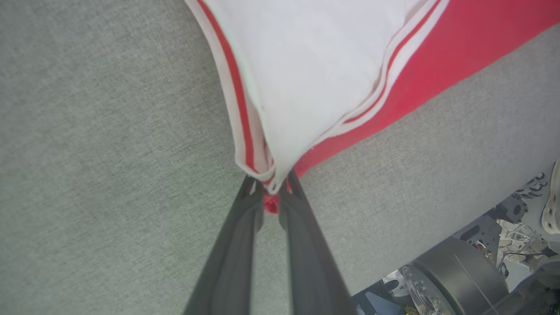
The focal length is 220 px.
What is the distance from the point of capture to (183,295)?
0.486 ft

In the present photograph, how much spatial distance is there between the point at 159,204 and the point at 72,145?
0.06m

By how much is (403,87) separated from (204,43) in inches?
4.97

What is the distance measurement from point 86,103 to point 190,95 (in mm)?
56

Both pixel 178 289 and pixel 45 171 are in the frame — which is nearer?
pixel 45 171

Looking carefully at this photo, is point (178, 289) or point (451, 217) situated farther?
point (451, 217)

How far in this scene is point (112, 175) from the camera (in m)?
0.12

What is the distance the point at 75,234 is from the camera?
0.410ft

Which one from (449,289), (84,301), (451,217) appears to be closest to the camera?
(84,301)

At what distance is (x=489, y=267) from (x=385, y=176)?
34.0cm

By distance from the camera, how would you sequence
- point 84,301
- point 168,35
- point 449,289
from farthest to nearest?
1. point 449,289
2. point 84,301
3. point 168,35

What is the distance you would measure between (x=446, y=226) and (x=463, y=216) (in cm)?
1.9

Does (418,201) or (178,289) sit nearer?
(178,289)

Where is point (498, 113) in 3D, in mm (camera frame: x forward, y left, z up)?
(166, -178, 30)

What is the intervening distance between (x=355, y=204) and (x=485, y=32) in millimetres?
152

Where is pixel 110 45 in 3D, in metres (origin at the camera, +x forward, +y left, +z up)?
(0.111, 0.091, 0.056)

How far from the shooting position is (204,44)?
118mm

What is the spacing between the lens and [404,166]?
0.16 metres

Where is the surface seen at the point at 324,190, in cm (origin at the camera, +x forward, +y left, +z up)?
(15.0, -3.1, -2.9)

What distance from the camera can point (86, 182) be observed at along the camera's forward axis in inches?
4.74

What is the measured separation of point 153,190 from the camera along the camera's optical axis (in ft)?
0.42

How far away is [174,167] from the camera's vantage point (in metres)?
0.13

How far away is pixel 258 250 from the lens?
151 millimetres
